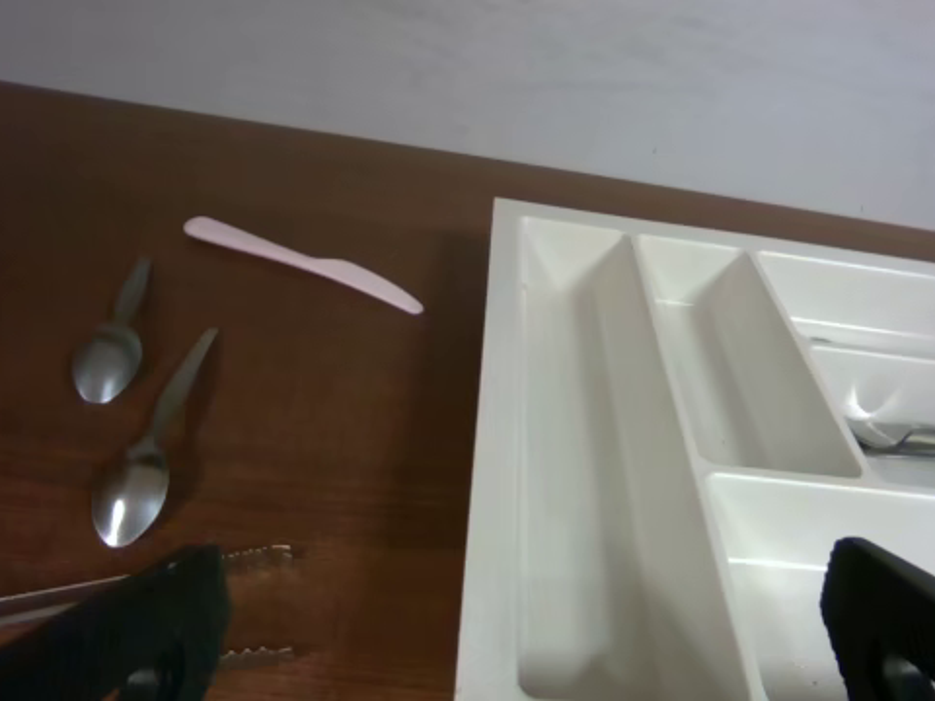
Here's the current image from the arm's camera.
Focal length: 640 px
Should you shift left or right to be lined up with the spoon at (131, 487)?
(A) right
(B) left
B

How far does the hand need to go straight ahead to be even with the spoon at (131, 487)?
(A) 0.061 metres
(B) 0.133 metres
B

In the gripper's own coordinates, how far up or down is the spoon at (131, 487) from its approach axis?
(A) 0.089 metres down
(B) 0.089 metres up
A

